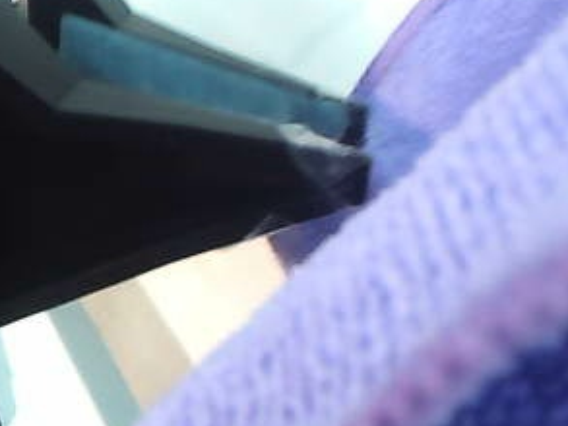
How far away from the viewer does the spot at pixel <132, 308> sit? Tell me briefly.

Maybe 31.6 centimeters.

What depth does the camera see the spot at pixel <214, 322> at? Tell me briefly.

Somewhere near 27.3 centimeters.

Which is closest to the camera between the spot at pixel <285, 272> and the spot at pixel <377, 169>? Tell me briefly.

Pretty sure it's the spot at pixel <377, 169>.

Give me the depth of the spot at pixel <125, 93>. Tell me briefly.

The depth is 15.9 centimeters.

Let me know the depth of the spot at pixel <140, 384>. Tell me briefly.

Looks like 31.5 centimeters.

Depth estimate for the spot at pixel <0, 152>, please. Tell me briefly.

About 15.3 centimeters.

